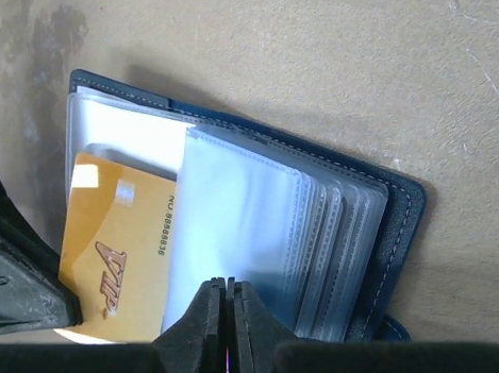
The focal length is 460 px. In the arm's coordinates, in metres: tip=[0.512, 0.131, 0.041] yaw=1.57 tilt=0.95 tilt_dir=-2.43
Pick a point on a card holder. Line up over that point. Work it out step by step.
Card holder: at (406, 199)
Going straight down, the gripper lands at: (282, 280)
Error right in the picture: about 0.047 m
Error up in the picture: about 0.033 m
Picture right, in the arm's axes = (cos(yaw), sin(yaw)) = (cos(1.57), sin(1.57)) = (0.001, 1.000)
Picture up, in the arm's axes = (-sin(yaw), cos(yaw)) = (-1.000, 0.001)
Move = error right * picture right + error up * picture up = 0.047 * (0.001, 1.000) + 0.033 * (-1.000, 0.001) = (-0.033, 0.047) m
New position = tip + move = (0.512, 0.131) + (-0.033, 0.047) = (0.479, 0.178) m
Distance to move = sqrt((-0.033)^2 + 0.047^2) = 0.057 m
Lined up before moving (within 0.02 m)? 0.057 >= 0.02, so no
